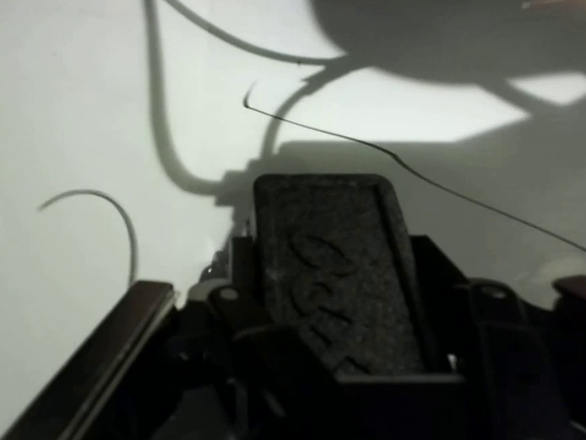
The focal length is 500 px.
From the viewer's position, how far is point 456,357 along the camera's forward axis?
0.438ft

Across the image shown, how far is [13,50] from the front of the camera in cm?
27.9

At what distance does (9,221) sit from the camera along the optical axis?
0.684 feet

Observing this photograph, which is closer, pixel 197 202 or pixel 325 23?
pixel 197 202

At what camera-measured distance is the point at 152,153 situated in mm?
245

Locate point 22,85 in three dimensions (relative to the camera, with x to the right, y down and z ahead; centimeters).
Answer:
(-14.9, -7.4, 26.1)

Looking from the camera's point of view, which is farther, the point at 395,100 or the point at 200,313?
the point at 395,100

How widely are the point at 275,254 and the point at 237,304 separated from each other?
0.118ft

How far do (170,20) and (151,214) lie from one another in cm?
16.7

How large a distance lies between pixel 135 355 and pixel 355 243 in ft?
0.270

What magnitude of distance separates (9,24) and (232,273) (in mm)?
261

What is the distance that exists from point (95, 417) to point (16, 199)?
170 mm

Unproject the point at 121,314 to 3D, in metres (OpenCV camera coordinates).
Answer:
(-0.038, 0.021, 0.108)

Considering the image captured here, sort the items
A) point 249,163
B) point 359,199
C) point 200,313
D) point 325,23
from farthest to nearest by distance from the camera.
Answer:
1. point 325,23
2. point 249,163
3. point 359,199
4. point 200,313

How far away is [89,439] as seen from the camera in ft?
0.250

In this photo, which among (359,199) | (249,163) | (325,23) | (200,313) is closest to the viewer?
(200,313)

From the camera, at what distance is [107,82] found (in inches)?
10.77

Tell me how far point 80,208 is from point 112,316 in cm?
12.7

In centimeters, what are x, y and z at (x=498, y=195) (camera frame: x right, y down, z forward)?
(10.0, -1.2, 25.4)

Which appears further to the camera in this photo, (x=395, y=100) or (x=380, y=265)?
(x=395, y=100)

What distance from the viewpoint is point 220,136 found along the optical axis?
0.260m

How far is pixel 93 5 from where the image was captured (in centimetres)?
32.4

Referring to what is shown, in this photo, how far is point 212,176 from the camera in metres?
0.242
